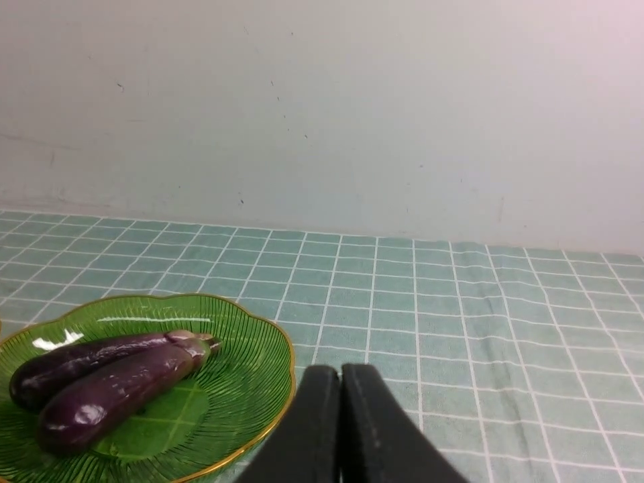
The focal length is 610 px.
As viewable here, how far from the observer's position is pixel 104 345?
19.86 inches

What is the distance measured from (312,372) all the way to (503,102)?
68.2 cm

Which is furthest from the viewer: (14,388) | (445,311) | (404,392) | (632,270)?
(632,270)

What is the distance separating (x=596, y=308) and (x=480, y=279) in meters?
0.13

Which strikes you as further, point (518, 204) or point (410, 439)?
point (518, 204)

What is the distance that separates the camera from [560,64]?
69.9cm

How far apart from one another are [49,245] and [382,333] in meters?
0.45

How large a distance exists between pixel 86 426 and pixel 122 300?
0.535 ft

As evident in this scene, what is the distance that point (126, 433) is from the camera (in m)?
0.47

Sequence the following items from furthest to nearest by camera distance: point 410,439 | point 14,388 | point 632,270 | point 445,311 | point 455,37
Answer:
1. point 632,270
2. point 455,37
3. point 445,311
4. point 14,388
5. point 410,439

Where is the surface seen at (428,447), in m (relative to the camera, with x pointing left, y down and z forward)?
(-0.015, 0.029, 0.084)

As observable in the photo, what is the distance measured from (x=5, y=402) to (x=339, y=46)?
51.1cm

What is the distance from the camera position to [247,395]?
507mm

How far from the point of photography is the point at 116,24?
2.468ft

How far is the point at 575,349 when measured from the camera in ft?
1.92

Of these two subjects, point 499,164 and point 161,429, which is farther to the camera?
point 499,164

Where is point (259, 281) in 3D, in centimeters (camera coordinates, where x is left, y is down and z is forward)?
(7.2, 4.6, 69.8)

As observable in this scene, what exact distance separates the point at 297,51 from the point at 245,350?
1.245 feet

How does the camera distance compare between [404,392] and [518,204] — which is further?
[518,204]

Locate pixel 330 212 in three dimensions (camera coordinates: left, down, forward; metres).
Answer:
(-0.011, -0.040, 0.824)

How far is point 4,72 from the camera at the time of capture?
2.622 feet

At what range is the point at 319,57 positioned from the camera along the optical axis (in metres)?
0.73

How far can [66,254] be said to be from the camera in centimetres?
74.8
